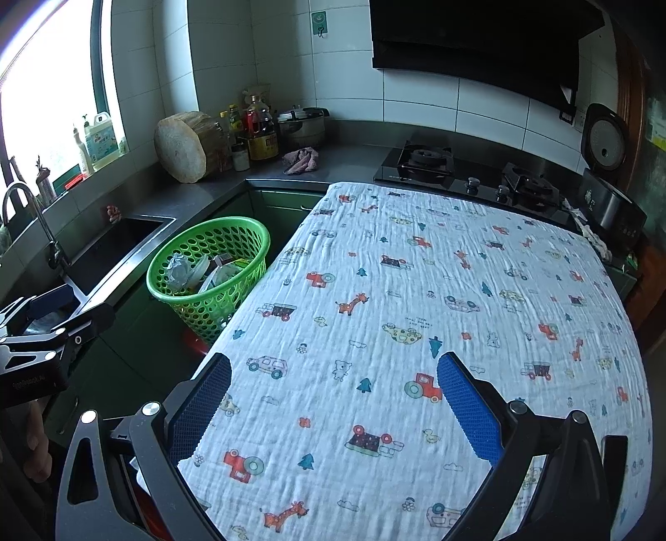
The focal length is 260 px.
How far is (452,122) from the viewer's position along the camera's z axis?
0.855 metres

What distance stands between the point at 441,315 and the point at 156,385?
0.762 meters

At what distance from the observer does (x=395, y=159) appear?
2.830 ft

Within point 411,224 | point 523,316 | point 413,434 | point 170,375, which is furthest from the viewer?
point 170,375

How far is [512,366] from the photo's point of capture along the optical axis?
26.1 cm

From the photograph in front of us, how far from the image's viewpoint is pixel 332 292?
37.8 cm

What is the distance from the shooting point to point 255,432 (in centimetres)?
23.4

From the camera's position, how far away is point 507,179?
75.4cm

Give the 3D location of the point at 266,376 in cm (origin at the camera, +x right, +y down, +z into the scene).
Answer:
(-7.8, 11.1, 28.4)

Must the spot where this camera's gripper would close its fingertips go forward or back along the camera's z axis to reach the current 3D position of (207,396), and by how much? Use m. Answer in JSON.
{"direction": "back", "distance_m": 0.043}

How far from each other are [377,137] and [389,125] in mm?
83

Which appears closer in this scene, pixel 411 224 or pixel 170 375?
pixel 411 224

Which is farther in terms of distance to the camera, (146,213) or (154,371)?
(146,213)

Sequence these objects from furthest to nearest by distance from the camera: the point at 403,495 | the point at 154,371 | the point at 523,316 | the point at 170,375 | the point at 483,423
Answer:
1. the point at 170,375
2. the point at 154,371
3. the point at 523,316
4. the point at 403,495
5. the point at 483,423

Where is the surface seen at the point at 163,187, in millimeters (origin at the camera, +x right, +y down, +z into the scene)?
(-743, -425, 895)

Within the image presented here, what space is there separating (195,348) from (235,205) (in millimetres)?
485

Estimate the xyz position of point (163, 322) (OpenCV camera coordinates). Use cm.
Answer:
(-47.2, 10.9, 60.1)

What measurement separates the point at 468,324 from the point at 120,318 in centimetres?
72.0

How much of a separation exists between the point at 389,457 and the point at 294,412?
112mm

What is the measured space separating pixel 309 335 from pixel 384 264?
0.581 feet

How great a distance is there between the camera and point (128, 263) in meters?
0.501

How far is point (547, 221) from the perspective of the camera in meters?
0.545

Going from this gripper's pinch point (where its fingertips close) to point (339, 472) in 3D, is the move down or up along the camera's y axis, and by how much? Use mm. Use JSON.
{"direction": "down", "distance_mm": 149}

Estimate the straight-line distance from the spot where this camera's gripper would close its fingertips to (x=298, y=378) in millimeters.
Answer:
174

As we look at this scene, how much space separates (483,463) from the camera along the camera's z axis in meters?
0.184

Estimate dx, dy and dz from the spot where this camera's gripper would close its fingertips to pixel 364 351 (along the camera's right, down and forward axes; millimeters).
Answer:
(38, 47, 174)

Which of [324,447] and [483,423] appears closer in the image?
[483,423]
